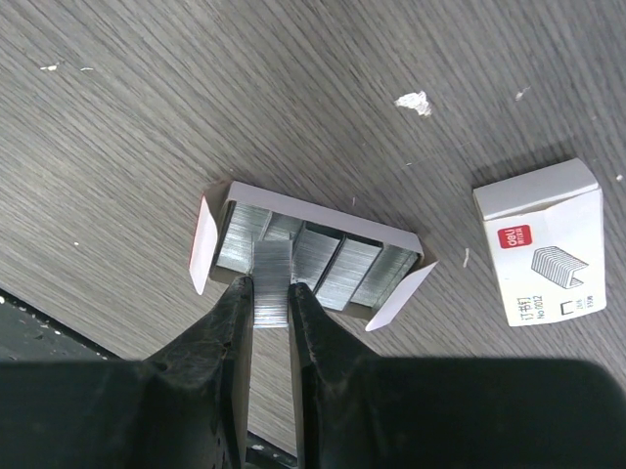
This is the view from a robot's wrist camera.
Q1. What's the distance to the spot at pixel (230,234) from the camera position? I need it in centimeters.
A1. 13.9 centimeters

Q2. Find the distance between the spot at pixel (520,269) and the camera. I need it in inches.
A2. 5.4 inches

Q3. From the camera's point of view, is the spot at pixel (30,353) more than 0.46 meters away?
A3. no

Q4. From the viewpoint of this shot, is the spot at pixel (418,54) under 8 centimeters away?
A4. no

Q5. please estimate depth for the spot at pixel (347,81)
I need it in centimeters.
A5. 11.7 centimeters

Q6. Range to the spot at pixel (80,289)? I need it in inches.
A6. 7.2 inches

